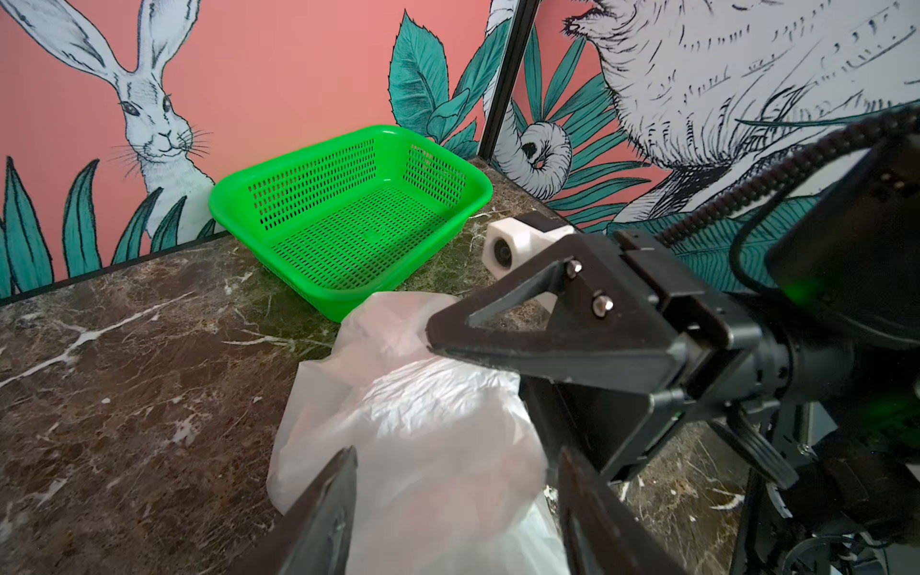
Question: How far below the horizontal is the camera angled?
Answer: 46°

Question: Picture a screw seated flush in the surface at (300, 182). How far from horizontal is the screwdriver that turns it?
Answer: 10°

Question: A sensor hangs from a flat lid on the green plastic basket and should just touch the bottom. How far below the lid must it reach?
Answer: 9.4 centimeters

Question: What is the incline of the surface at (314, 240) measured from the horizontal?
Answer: 1°

